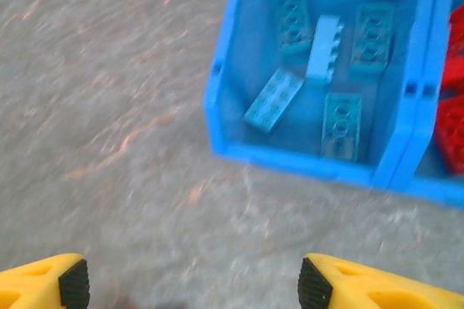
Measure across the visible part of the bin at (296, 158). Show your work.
Physical size ≈ 15.1 cm
Edges: (220, 32), (423, 66)
Size in the image = √((423 − 220)² + (66 − 32)²) = 206 px
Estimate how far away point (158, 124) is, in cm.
41.3
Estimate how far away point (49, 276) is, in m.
0.075
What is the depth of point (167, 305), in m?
0.369
